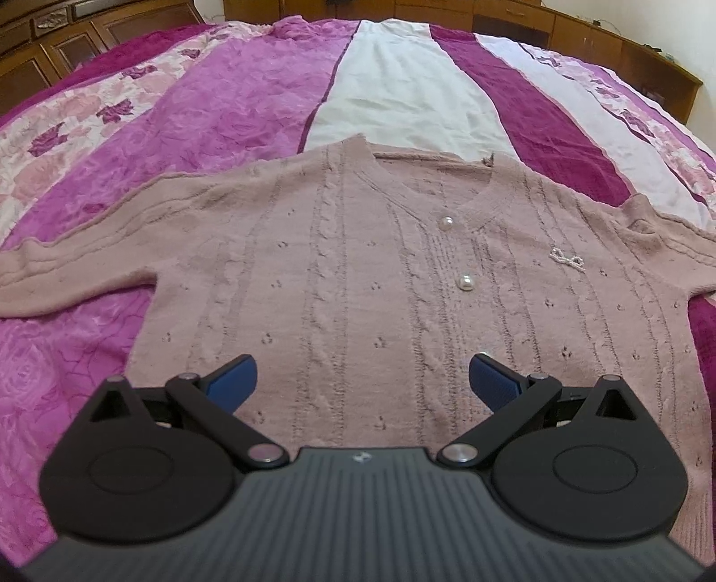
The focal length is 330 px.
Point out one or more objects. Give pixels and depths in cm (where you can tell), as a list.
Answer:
- bedspread [232,99]: 48.2 cm
- wooden headboard [67,40]
- dusty-pink cable-knit cardigan [358,277]

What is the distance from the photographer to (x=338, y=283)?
0.753 feet

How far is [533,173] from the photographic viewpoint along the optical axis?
13.02 inches

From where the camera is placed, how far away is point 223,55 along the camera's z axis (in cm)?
65.1

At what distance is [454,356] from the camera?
19.0 centimetres

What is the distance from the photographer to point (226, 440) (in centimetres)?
6.1

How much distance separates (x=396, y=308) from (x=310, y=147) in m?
0.256

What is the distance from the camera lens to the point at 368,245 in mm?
258

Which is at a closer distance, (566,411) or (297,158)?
(566,411)

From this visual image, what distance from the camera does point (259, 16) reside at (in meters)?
1.654

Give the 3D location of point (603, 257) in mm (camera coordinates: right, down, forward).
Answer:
(232, -18, 259)

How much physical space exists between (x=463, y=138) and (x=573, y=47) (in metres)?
2.267

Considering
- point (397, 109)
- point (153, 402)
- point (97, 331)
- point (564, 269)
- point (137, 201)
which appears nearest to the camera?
point (153, 402)

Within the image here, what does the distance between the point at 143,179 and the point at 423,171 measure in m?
0.332

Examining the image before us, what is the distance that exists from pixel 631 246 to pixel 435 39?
0.991 meters

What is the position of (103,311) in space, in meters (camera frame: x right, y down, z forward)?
(-0.204, 0.028, 0.202)

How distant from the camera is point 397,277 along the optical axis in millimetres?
236

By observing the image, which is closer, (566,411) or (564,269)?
(566,411)
